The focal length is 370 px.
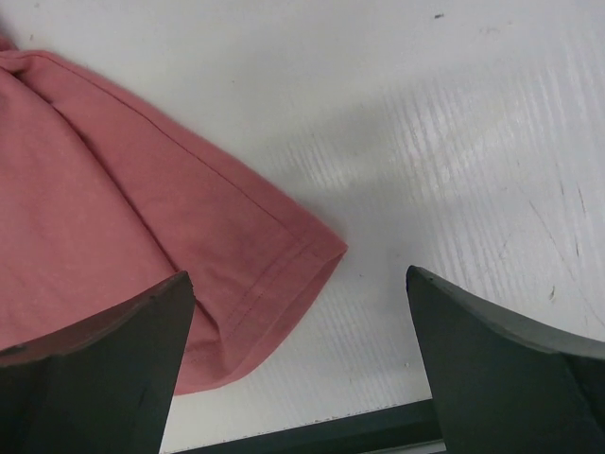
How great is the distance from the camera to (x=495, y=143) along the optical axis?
0.555 feet

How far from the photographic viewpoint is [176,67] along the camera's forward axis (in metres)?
0.194

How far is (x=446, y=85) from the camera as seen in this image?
169 mm

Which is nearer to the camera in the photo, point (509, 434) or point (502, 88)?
point (509, 434)

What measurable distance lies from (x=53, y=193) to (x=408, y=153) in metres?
0.204

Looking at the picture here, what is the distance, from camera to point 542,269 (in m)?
0.174

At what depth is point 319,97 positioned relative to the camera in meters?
0.181

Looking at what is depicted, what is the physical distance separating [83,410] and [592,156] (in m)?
0.207

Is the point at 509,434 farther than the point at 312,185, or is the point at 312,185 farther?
the point at 312,185

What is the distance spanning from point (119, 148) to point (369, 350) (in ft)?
0.578

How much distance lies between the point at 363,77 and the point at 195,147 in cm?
9.3

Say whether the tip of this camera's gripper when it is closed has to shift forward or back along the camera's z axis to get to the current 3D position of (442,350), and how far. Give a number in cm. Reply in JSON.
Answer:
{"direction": "back", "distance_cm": 3.7}

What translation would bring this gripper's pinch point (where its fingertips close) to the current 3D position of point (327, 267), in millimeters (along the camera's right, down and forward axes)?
(14, 0, 39)

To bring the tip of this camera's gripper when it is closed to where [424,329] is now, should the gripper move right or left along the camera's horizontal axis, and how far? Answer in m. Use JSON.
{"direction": "right", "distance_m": 0.044}

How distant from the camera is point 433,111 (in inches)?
6.77

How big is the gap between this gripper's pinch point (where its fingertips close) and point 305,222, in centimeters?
4.6

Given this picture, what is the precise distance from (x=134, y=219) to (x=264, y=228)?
74mm

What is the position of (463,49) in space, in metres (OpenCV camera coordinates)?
(0.073, -0.083, 0.166)

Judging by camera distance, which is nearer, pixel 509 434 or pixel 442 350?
pixel 509 434

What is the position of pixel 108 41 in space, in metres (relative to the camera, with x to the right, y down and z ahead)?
(-0.107, -0.105, 0.199)

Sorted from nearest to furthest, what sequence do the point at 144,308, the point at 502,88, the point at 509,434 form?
the point at 509,434, the point at 144,308, the point at 502,88

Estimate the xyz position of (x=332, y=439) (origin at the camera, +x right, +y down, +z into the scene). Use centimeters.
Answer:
(1.7, 12.0, 21.2)

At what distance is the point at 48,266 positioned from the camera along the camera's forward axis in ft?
0.765

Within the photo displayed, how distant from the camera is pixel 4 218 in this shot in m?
0.229

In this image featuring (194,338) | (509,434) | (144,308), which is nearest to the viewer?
(509,434)

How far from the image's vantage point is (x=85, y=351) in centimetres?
7.6

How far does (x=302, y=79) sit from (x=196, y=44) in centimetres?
6.0
